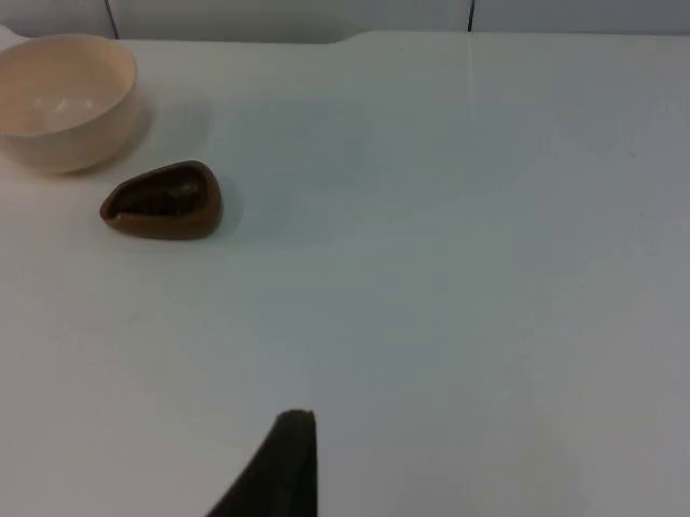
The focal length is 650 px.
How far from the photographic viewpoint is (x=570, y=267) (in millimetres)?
505

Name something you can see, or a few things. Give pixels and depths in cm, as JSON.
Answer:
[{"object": "cup", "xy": [163, 200], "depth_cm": 53.4}, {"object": "bowl", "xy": [59, 97], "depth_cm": 62.6}]

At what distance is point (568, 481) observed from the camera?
39.6 cm

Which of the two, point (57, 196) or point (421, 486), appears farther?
point (57, 196)

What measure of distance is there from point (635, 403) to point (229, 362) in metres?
0.270

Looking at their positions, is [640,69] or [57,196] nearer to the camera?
[57,196]

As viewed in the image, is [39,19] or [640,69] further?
[39,19]

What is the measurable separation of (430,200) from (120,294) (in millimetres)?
261

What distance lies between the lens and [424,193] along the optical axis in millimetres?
562

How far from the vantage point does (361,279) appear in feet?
1.646

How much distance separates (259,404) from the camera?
1.423 ft

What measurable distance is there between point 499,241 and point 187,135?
0.307 metres

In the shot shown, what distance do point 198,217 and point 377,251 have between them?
0.143 meters

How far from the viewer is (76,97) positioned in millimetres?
629

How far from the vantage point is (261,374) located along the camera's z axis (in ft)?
1.473

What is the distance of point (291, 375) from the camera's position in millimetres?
448

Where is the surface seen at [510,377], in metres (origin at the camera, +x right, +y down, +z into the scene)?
(0.112, 0.068, 0.443)

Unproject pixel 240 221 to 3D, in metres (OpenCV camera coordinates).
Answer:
(-0.085, -0.046, 0.545)
